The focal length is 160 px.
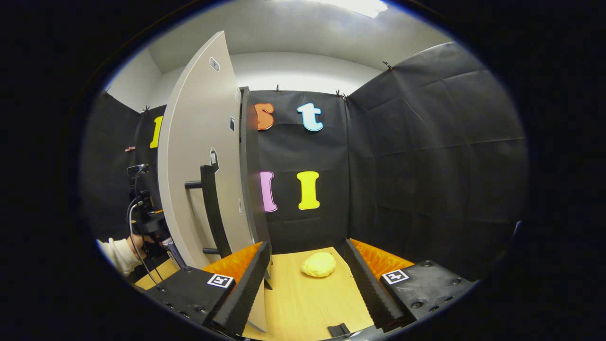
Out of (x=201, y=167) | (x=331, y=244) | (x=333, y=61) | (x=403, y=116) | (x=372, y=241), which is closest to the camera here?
(x=201, y=167)

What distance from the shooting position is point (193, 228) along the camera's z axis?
0.131m

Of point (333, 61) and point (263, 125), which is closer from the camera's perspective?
point (263, 125)

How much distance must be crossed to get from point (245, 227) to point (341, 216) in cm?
95.4

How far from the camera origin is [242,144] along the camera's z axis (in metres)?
0.474

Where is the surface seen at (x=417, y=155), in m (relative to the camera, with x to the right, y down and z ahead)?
(0.589, -0.112, 0.617)

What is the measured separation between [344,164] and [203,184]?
123.2 cm

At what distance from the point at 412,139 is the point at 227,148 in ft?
2.766

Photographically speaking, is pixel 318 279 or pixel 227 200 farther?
pixel 318 279

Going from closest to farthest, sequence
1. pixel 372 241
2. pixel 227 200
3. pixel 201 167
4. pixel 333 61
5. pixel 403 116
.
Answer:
pixel 201 167, pixel 227 200, pixel 403 116, pixel 372 241, pixel 333 61

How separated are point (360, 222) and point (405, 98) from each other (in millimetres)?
1022

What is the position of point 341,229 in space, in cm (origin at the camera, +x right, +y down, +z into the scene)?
(32.1, 53.4, 118.3)

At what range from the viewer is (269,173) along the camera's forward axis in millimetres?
1115

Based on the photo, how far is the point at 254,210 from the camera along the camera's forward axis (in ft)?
1.687

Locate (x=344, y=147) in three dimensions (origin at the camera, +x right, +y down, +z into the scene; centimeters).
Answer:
(36.3, -27.4, 129.9)

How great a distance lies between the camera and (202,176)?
130mm

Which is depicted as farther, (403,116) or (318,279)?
(403,116)

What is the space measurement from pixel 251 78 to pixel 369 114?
126.4 cm

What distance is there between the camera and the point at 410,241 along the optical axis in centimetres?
60.0

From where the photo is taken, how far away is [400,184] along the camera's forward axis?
72.9cm

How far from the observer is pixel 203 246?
0.141m

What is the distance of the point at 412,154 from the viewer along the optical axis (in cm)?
65.0

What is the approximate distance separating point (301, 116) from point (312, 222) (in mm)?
1027
